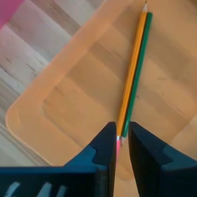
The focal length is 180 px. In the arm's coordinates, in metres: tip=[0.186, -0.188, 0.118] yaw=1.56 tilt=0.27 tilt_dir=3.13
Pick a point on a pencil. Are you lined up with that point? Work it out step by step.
Pencil: pixel (131, 76)
Spot straight below the gripper: (115, 104)
Gap right in the picture ≈ 0.020 m
Gap up in the picture ≈ 0.037 m
Picture right, in the arm's axes = (cos(yaw), sin(yaw)) = (cos(1.56), sin(1.56)) = (0.011, 1.000)
Picture up, in the arm's axes = (-sin(yaw), cos(yaw)) = (-1.000, 0.011)
Move = gap right · picture right + gap up · picture up = 0.020 · (0.011, 1.000) + 0.037 · (-1.000, 0.011) = (-0.037, 0.020) m
New position = tip + move = (0.186, -0.188) + (-0.037, 0.020) = (0.149, -0.168) m
Length of the move = √((-0.037)² + 0.020²) = 0.042 m
Lined up (within 0.02 m)? 0.042 ≥ 0.02, so no
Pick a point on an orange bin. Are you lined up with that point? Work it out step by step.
Orange bin: pixel (71, 71)
Spot straight below the gripper: (115, 104)
Gap right in the picture ≈ -0.057 m
Gap up in the picture ≈ 0.043 m
Picture right, in the arm's axes = (cos(yaw), sin(yaw)) = (cos(1.56), sin(1.56)) = (0.011, 1.000)
Picture up, in the arm's axes = (-sin(yaw), cos(yaw)) = (-1.000, 0.011)
Move = gap right · picture right + gap up · picture up = -0.057 · (0.011, 1.000) + 0.043 · (-1.000, 0.011) = (-0.044, -0.057) m
New position = tip + move = (0.186, -0.188) + (-0.044, -0.057) = (0.142, -0.245) m
Length of the move = √((-0.044)² + (-0.057)²) = 0.072 m
Lined up (within 0.02 m)? 0.072 ≥ 0.02, so no
